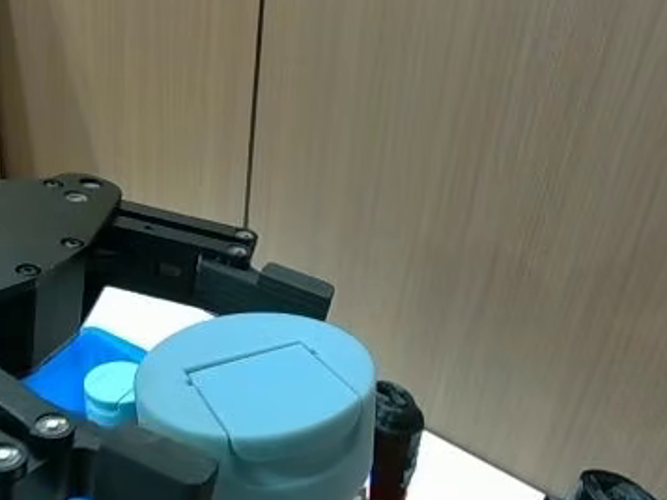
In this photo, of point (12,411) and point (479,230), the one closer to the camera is point (12,411).
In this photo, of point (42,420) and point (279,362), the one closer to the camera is point (42,420).
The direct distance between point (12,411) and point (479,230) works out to 47.2 centimeters.
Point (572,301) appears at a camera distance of 52.8 centimeters.
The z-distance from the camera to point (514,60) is 50.6 centimeters.
